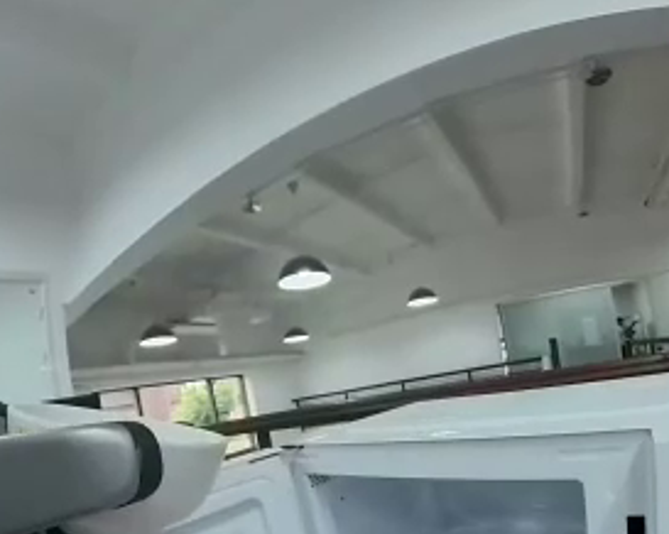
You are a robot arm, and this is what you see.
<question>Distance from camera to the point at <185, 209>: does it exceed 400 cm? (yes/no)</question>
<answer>No.</answer>
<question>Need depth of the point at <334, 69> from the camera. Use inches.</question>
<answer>61.9 in.</answer>
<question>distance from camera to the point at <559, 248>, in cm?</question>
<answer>518.0 cm.</answer>
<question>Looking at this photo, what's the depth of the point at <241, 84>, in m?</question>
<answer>1.896 m.</answer>
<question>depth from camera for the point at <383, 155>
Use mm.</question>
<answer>4167 mm.</answer>
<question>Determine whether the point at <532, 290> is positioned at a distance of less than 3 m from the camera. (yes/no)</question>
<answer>No.</answer>
